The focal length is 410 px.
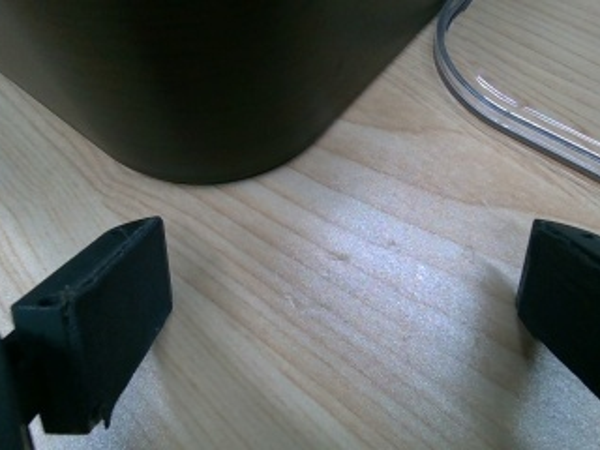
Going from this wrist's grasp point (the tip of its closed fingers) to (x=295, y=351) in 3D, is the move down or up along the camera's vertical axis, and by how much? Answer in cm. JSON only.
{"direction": "down", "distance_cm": 2.3}

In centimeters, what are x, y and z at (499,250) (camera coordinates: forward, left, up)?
(10.6, -5.3, -0.7)

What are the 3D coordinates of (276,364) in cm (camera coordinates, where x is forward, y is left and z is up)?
(9.4, 0.5, -3.2)

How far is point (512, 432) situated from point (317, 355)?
4.5 centimetres

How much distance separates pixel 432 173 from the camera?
117mm

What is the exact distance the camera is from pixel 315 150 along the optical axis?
12.1 cm

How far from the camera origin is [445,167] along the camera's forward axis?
11.8 cm

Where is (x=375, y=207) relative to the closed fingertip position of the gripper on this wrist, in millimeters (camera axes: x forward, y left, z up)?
(0, -10, 11)

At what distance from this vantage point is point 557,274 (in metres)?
0.075

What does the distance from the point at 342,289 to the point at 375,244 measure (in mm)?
15

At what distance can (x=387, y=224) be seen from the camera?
110 millimetres

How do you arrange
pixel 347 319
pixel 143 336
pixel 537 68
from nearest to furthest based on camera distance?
pixel 143 336, pixel 347 319, pixel 537 68

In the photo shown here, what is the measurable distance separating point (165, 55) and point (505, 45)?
121mm

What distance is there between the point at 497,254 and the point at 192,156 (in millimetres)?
83

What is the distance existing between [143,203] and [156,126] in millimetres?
28

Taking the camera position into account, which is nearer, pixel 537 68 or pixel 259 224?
pixel 259 224

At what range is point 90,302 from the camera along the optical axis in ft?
0.206

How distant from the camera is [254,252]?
0.351 ft

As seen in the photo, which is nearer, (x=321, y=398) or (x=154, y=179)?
(x=321, y=398)

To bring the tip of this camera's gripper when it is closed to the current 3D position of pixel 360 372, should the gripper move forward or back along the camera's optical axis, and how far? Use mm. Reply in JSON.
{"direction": "back", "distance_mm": 19}

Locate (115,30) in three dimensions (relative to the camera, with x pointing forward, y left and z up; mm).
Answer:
(71, 32, 34)

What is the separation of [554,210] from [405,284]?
48 mm

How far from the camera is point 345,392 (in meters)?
0.091

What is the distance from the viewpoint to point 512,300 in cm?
10.0

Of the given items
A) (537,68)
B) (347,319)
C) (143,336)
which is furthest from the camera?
(537,68)

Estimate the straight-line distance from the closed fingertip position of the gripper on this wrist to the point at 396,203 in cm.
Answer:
2.0

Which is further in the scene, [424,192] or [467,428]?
[424,192]
